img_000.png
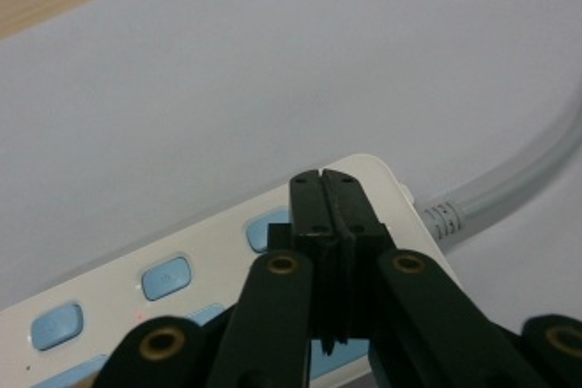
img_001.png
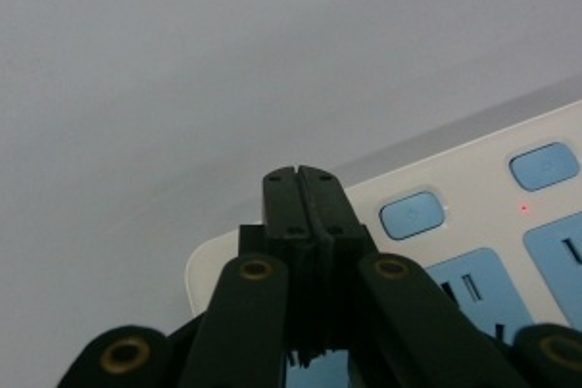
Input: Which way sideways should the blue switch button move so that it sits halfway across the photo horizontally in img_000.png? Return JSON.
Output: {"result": "right"}
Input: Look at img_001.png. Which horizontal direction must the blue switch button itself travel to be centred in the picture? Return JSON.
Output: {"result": "left"}
